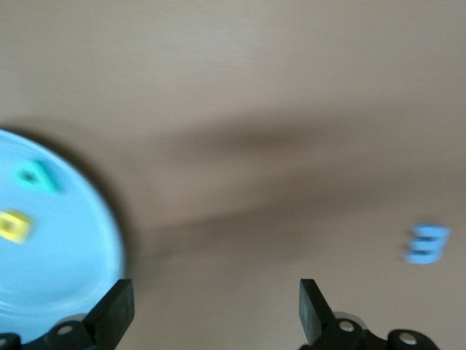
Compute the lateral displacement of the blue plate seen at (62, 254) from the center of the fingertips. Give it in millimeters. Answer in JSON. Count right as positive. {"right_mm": -141}
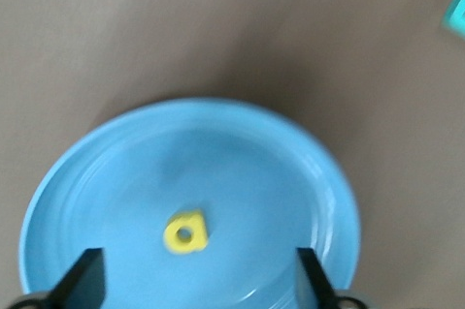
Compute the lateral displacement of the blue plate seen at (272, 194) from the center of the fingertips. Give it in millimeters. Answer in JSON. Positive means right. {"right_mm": 40}
